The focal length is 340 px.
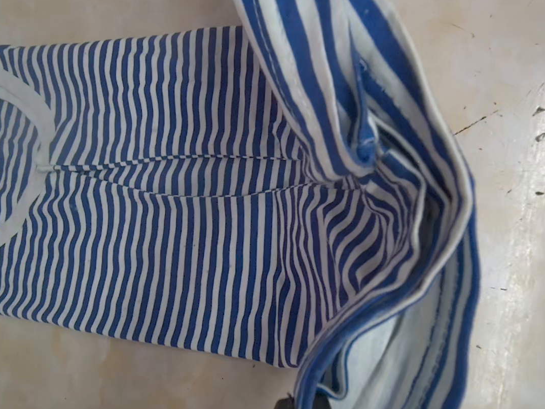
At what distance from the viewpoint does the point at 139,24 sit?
282mm

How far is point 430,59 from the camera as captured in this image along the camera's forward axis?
0.21 metres

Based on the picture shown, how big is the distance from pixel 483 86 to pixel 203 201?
191mm

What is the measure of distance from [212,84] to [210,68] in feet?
0.04

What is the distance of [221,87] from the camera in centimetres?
25.1

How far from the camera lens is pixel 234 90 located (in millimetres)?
246

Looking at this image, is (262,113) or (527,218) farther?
(262,113)

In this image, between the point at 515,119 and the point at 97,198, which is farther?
the point at 97,198

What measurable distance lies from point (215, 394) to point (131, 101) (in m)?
0.21

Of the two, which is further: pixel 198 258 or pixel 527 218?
pixel 198 258

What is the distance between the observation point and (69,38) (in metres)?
0.30

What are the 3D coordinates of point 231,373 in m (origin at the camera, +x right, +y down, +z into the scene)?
(-0.026, 0.105, 0.223)

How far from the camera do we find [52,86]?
11.71 inches

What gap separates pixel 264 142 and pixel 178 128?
0.07 m

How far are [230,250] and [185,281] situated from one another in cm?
3.9

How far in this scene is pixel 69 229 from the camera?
0.27m

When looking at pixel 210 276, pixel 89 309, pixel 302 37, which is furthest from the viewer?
pixel 89 309

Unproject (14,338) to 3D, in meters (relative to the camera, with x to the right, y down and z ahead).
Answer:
(-0.202, 0.099, 0.279)

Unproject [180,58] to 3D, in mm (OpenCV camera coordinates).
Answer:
(-66, -99, 264)

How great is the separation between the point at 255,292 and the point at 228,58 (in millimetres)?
154

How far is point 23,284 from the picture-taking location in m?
0.28

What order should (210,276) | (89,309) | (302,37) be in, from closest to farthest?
(302,37), (210,276), (89,309)

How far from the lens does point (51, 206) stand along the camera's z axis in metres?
0.28
